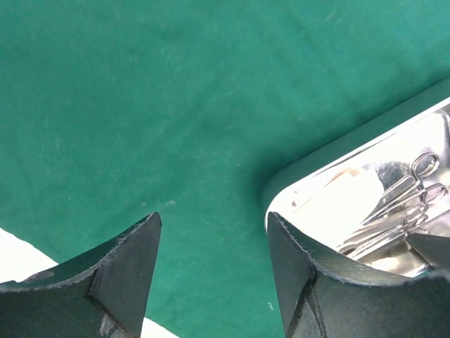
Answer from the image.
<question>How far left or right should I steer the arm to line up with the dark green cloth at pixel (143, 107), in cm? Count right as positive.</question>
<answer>-6</answer>
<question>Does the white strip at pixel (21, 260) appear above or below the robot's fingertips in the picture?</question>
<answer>below</answer>
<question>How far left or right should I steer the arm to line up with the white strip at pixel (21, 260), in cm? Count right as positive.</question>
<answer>-18</answer>
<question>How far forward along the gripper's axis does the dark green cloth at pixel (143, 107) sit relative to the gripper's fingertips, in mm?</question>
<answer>107</answer>
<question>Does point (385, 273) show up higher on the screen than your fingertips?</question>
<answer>no</answer>
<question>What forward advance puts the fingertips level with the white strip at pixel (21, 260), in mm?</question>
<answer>25</answer>
